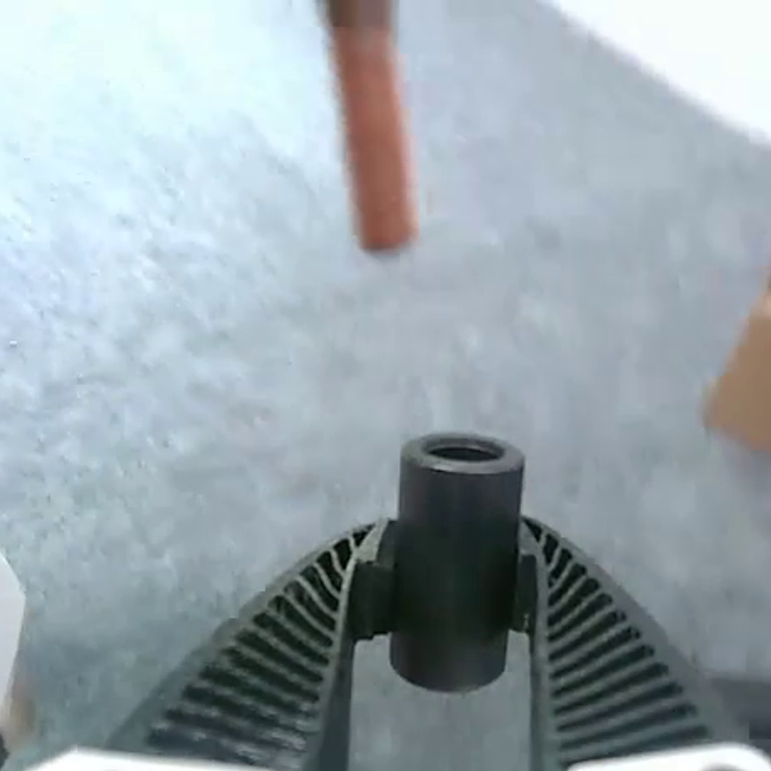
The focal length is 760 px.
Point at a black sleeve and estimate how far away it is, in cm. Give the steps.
Location: (454, 580)
Edges: (392, 560), (518, 565)
Apparent size = sqrt((518 - 392)^2 + (565 - 560)^2) = 126 px
Actual size: about 2.0 cm
Distance from the camera = focal length * actual size / apparent size = 760 * 2.0 / 126 = 12.1 cm
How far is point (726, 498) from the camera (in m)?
0.317
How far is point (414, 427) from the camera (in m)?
0.314
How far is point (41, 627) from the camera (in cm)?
23.5
